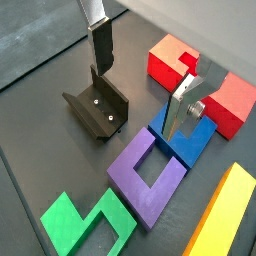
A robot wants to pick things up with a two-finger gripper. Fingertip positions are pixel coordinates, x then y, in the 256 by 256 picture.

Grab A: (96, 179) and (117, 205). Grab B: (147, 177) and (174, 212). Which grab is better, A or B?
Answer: B

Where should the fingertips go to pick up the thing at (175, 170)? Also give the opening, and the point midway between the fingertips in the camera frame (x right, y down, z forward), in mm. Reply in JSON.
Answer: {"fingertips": [[122, 149], [142, 173]], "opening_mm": 53, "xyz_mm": [13, 49, 302]}

